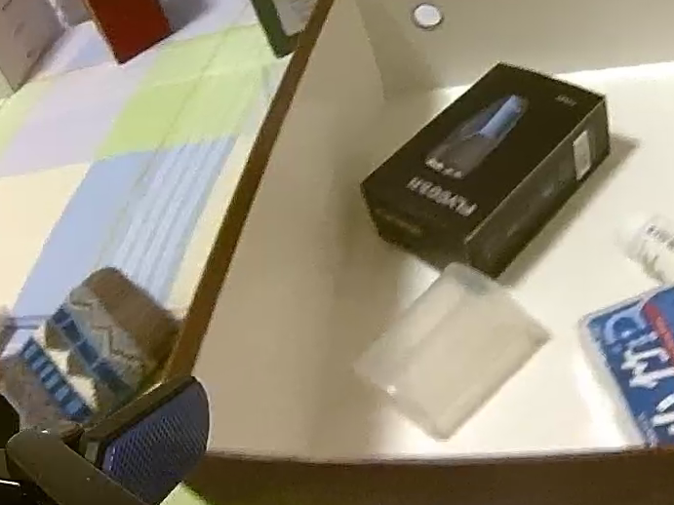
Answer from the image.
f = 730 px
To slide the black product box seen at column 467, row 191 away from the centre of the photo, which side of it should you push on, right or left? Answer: Left.
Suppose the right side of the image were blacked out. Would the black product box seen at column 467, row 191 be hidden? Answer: Yes.
